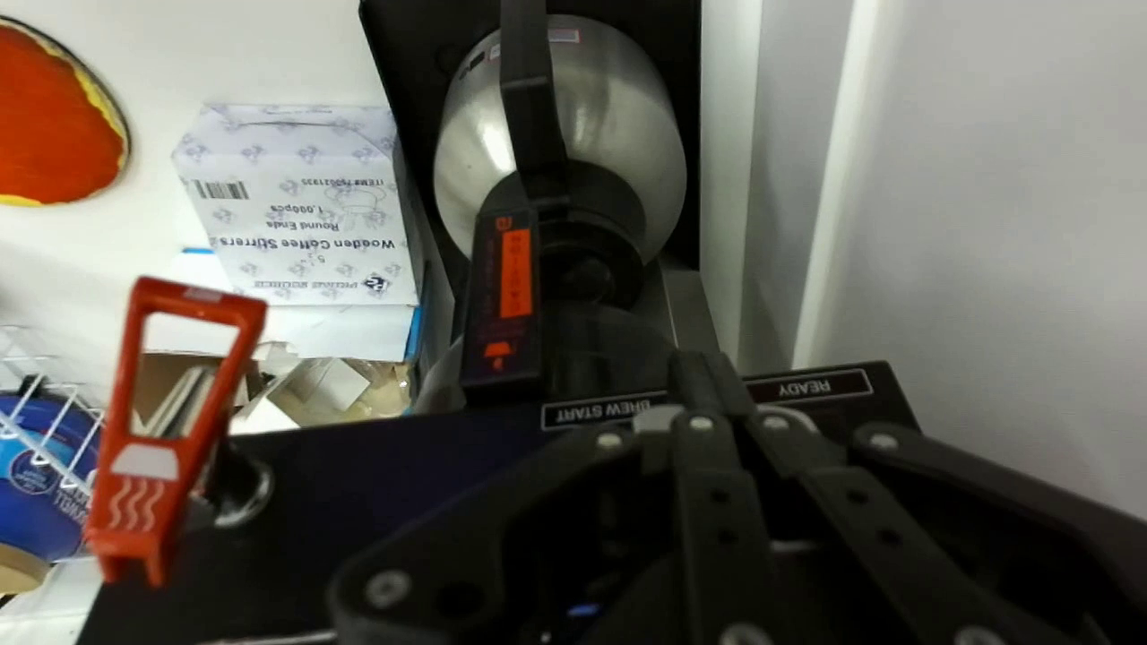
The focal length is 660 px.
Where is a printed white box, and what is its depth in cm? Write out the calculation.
Pixel: (284, 167)
Edge pixels: (193, 204), (399, 206)
Apparent size = sqrt((399 - 193)**2 + (206 - 204)**2) = 206 px
True size ~ 14.3 cm
Distance from the camera = focal length * true size / apparent size = 660 * 14.3 / 206 = 45.8 cm
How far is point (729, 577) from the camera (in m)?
0.079
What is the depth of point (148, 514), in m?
0.134
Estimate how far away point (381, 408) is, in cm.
71.2
